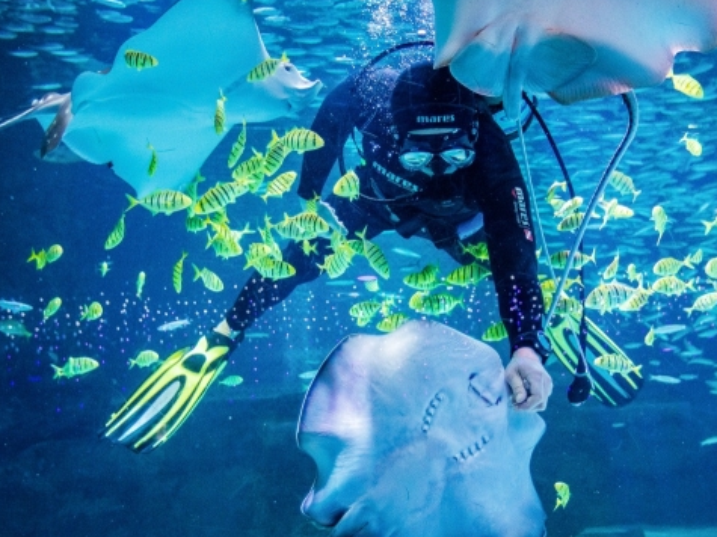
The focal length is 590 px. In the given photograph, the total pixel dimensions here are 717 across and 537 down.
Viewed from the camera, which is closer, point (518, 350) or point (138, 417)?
point (518, 350)

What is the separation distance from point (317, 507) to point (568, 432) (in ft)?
26.3

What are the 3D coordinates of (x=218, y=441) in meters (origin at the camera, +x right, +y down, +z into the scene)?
(-2.24, 2.77, 9.47)

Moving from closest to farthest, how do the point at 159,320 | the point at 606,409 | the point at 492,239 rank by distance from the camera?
the point at 492,239
the point at 606,409
the point at 159,320

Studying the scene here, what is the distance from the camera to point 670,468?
35.6 ft

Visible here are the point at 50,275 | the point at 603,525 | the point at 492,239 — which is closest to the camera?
the point at 492,239

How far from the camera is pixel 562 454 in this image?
8821 mm

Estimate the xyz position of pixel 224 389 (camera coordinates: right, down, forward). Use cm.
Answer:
(-275, 249, 1216)

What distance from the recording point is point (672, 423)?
10930 millimetres

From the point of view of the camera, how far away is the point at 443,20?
155 cm

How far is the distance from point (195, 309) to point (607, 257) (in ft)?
40.3

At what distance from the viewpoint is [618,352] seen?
501 cm

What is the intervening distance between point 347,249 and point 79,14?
22.3 feet

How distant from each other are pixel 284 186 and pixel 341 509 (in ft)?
8.82

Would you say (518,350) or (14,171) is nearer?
(518,350)

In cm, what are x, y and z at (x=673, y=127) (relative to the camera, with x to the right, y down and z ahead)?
(553, -247, 1035)

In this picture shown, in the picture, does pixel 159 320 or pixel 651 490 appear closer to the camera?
pixel 651 490

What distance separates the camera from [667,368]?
1863 centimetres

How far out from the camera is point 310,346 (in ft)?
67.0

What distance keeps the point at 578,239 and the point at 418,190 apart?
49.8 inches

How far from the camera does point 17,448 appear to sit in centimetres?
951

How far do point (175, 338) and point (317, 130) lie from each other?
14010 millimetres

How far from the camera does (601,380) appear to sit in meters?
5.29
